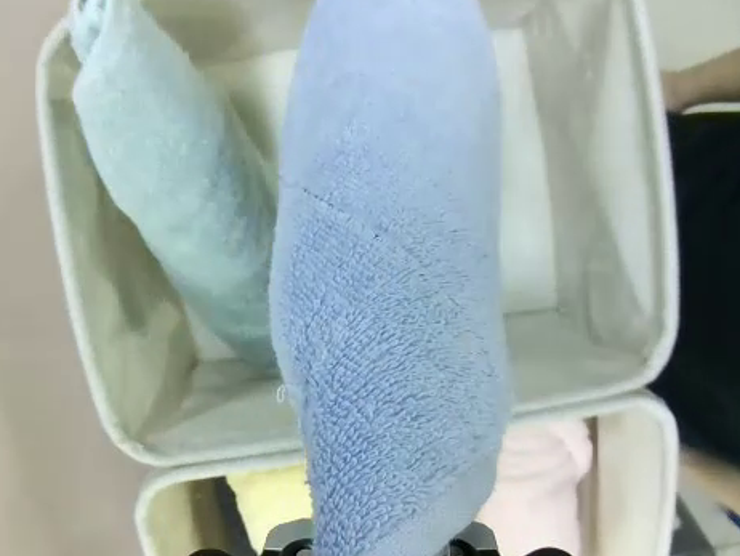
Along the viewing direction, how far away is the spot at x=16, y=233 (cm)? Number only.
36.5
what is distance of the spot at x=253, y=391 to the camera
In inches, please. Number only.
12.6
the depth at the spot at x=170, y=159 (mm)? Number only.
223
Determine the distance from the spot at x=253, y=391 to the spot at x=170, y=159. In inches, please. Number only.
5.9
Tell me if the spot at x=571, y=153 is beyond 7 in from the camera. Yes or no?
Yes
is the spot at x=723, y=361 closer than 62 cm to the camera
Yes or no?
Yes
